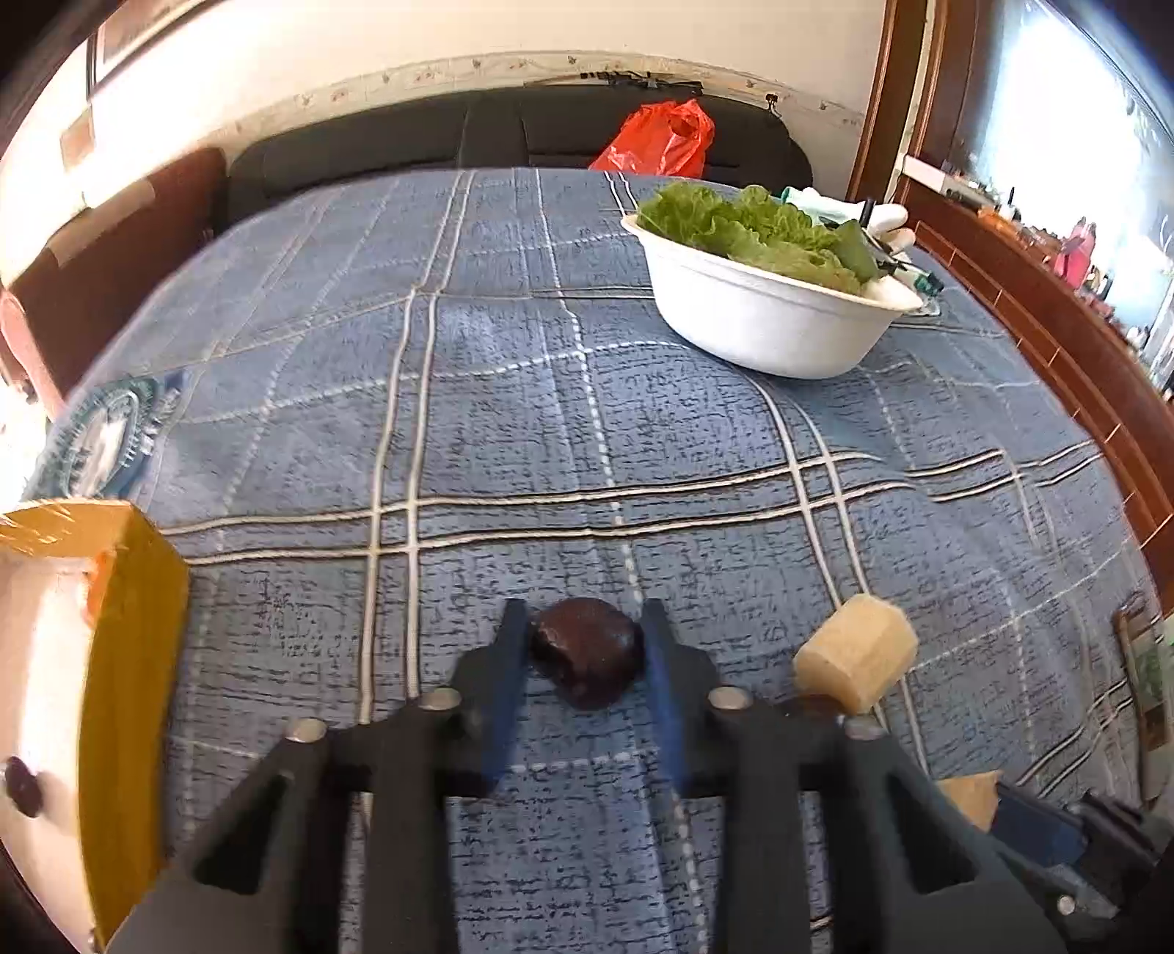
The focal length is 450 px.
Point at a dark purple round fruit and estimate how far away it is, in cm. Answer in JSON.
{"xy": [585, 655], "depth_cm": 10.2}
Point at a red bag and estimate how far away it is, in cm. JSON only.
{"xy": [657, 140], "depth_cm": 68.5}
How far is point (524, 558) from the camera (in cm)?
14.0
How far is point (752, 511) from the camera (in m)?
0.156
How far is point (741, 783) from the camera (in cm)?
5.6
